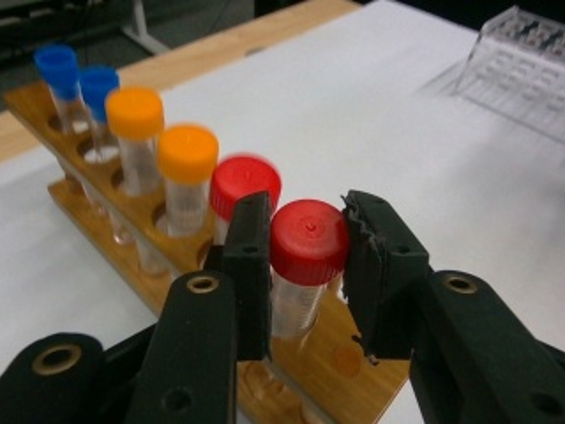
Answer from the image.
whats closer to the camera the spot at pixel column 461, row 140 or the spot at pixel column 57, row 313
Tell me briefly.
Looks like the spot at pixel column 57, row 313.
Check which of the spot at pixel column 343, row 373 and the wooden rack at column 115, row 193 is farther from the camera. Tell me briefly.
I think the wooden rack at column 115, row 193.
Which of these is closer to the viewer: the spot at pixel column 271, row 108 or the spot at pixel column 133, row 159? Tell me briefly.
It looks like the spot at pixel column 133, row 159 is nearer.
